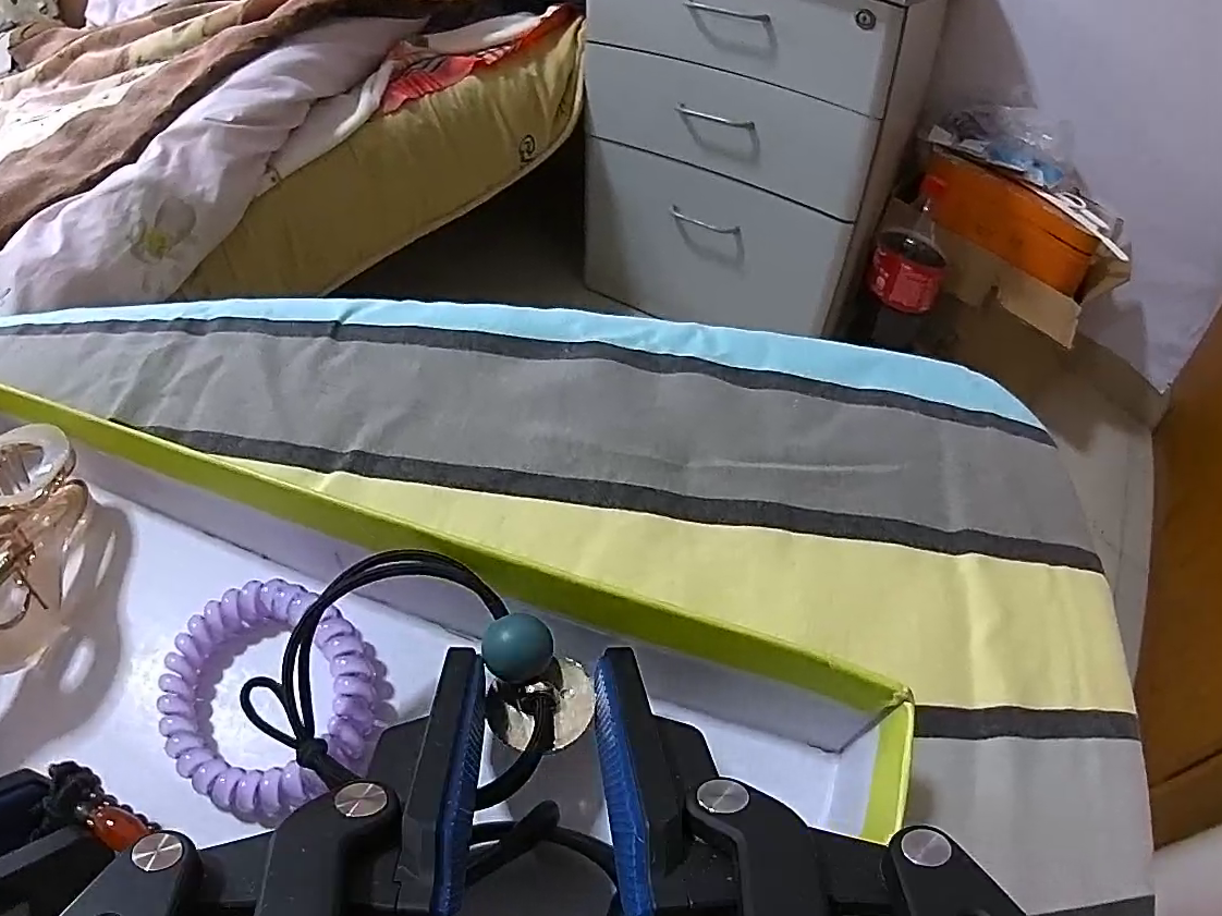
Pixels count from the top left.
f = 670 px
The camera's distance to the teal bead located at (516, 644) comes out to 12 centimeters.
